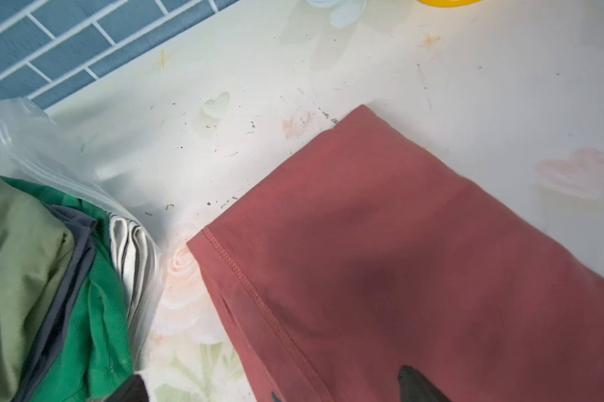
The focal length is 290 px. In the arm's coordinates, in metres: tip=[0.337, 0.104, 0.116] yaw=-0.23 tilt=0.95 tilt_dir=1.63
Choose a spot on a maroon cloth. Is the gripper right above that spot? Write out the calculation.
Maroon cloth: pixel (369, 267)
Going straight down, the gripper lands at: (325, 372)
Error right in the picture ≈ 0.030 m
Error up in the picture ≈ 0.054 m
Picture right, in the arm's axes = (cos(yaw), sin(yaw)) = (cos(-0.23), sin(-0.23)) = (0.974, -0.228)
Picture up, in the arm's axes = (-sin(yaw), cos(yaw)) = (0.228, 0.974)
Move = error right · picture right + error up · picture up = 0.030 · (0.974, -0.228) + 0.054 · (0.228, 0.974) = (0.042, 0.046) m
Target = tip + move = (0.337, 0.104) + (0.042, 0.046) = (0.379, 0.150) m
Distance to move = √(0.042² + 0.046²) = 0.062 m
Lined up (within 0.02 m)? 0.062 ≥ 0.02, so no
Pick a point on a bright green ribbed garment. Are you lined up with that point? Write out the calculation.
Bright green ribbed garment: pixel (92, 367)
Going straight down, the gripper lands at: (325, 372)
Error right in the picture ≈ -0.180 m
Error up in the picture ≈ -0.001 m
Picture right, in the arm's axes = (cos(yaw), sin(yaw)) = (cos(-0.23), sin(-0.23)) = (0.974, -0.228)
Picture up, in the arm's axes = (-sin(yaw), cos(yaw)) = (0.228, 0.974)
Move = error right · picture right + error up · picture up = -0.180 · (0.974, -0.228) + (-0.001) · (0.228, 0.974) = (-0.176, 0.040) m
Target = tip + move = (0.337, 0.104) + (-0.176, 0.040) = (0.161, 0.144) m
Distance to move = √((-0.176)² + 0.040²) = 0.180 m
Lined up (within 0.02 m)? 0.180 ≥ 0.02, so no
